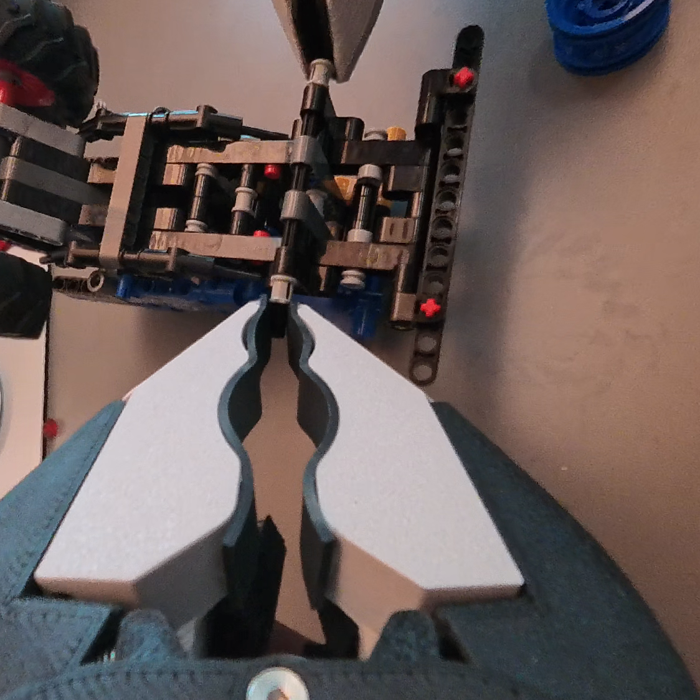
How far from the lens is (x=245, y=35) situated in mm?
252

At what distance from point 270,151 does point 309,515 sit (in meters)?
0.120

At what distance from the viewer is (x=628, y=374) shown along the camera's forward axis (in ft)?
0.503

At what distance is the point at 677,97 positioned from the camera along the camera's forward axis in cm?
16.1

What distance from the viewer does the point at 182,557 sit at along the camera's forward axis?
0.064 m

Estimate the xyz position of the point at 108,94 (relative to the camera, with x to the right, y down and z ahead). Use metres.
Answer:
(-0.157, -0.163, 0.302)

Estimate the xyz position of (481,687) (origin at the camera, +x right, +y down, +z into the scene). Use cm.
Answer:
(1.2, 3.4, 5.2)

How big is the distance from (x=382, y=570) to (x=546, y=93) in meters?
0.170

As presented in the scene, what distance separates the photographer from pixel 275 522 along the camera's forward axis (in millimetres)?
195

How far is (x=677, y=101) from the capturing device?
0.526 ft

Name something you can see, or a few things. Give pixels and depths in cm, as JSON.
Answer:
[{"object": "grey table", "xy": [590, 404], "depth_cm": 15.6}, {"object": "black holed beam", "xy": [448, 197], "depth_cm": 14.7}, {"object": "half-built truck chassis", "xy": [253, 203], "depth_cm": 15.8}, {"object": "thin black axle", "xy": [296, 184], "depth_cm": 14.0}]

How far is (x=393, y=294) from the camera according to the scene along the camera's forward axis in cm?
13.9

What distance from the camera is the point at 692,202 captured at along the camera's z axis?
0.154 m
